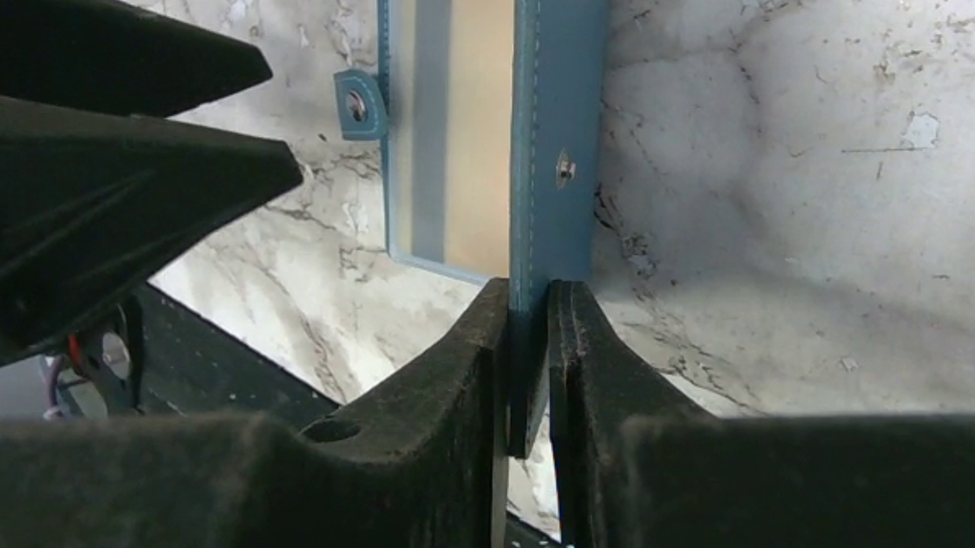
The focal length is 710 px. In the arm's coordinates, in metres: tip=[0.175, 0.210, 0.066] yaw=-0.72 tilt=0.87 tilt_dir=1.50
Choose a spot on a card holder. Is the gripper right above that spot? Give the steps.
Card holder: at (478, 103)
Where the gripper would land: (658, 236)
Gap right in the image ≈ -0.047 m
Gap up in the image ≈ 0.034 m
Image right, in the arm's axes = (cos(yaw), sin(yaw)) = (cos(-0.72), sin(-0.72)) = (0.752, -0.659)
Image up, in the arm's axes = (-sin(yaw), cos(yaw)) = (0.659, 0.752)
Move = gap right × image right + gap up × image up = -0.047 × (0.752, -0.659) + 0.034 × (0.659, 0.752) = (-0.013, 0.057) m
New position = tip + move = (0.175, 0.210) + (-0.013, 0.057) = (0.162, 0.267) m
Length of the move = √((-0.013)² + 0.057²) = 0.058 m
Lined up (within 0.02 m)? 0.058 ≥ 0.02, so no
